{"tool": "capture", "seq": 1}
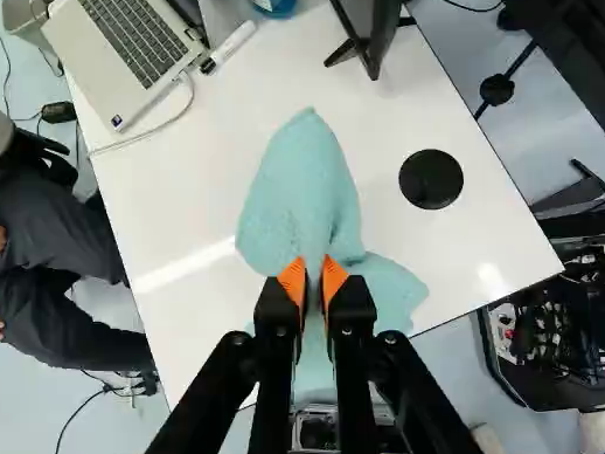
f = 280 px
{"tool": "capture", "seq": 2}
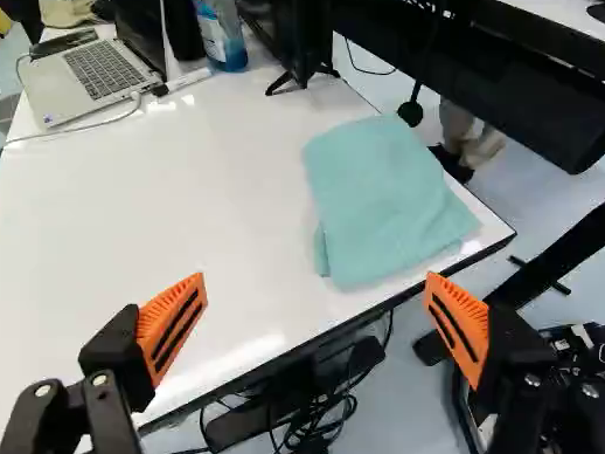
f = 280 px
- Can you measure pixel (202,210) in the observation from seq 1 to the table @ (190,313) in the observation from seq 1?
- Around 159 mm.
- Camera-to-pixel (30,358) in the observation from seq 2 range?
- Around 252 mm.
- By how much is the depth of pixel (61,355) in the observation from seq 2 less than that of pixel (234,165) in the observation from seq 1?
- 192 mm.
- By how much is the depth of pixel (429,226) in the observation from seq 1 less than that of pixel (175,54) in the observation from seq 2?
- 211 mm.
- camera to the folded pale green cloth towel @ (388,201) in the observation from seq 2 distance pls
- Around 309 mm.
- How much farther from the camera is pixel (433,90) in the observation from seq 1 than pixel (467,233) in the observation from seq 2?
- 94 mm.
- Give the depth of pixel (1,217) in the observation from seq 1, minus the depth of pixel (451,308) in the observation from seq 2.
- 558 mm.
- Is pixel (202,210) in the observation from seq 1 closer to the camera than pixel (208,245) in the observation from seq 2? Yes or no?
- No.
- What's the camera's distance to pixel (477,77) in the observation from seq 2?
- Around 415 mm.
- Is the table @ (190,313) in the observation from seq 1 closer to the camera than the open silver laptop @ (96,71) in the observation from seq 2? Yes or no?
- Yes.
